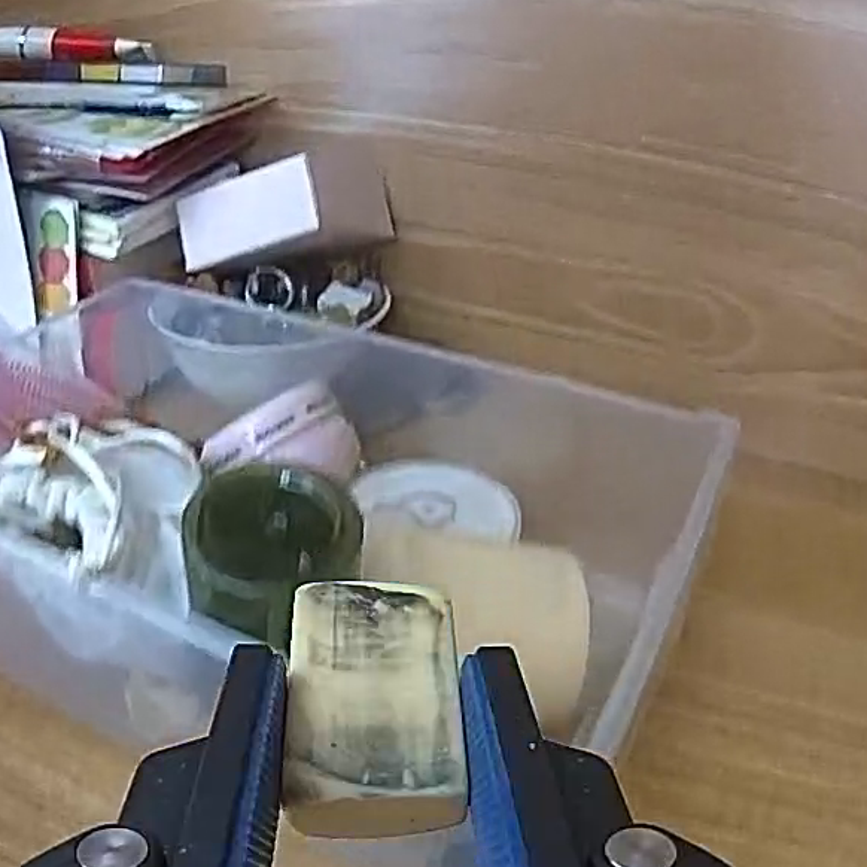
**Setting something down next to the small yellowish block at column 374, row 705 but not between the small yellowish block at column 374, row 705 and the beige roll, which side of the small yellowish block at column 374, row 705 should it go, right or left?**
left

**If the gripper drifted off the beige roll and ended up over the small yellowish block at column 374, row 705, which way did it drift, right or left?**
left

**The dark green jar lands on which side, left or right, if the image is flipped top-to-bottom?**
left

